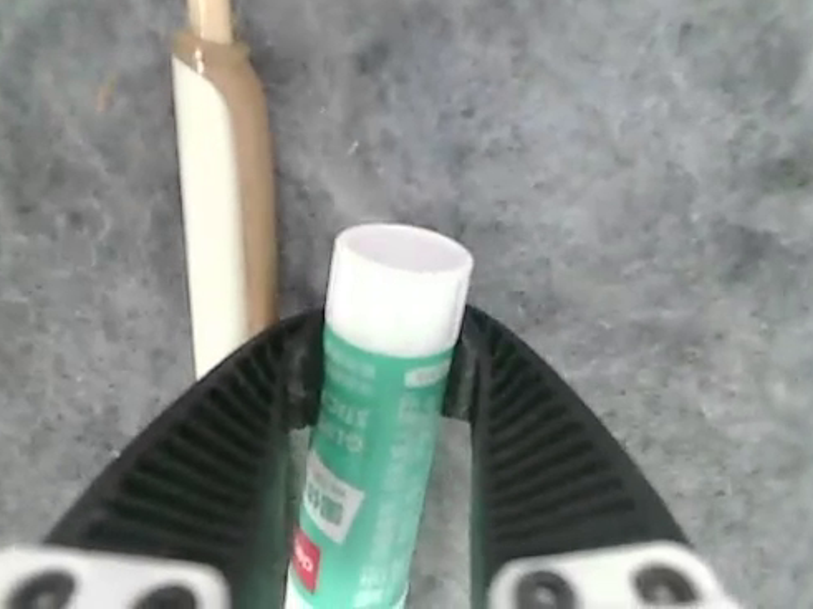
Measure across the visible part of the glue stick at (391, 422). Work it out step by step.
Physical size ≈ 1.9 cm
Edges: (320, 413), (438, 429)
Apparent size = √((438 - 320)² + (429 - 413)²) = 119 px
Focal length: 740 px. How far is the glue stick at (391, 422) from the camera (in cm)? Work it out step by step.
Distance from the camera = focal length × physical size / apparent size = 740 × 1.9 / 119 = 11.8 cm
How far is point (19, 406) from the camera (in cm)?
13.1
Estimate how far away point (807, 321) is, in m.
0.131
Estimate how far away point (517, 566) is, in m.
0.081
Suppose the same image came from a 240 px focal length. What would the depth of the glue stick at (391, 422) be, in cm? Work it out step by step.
Distance from the camera = focal length × physical size / apparent size = 240 × 1.9 / 119 = 3.8 cm
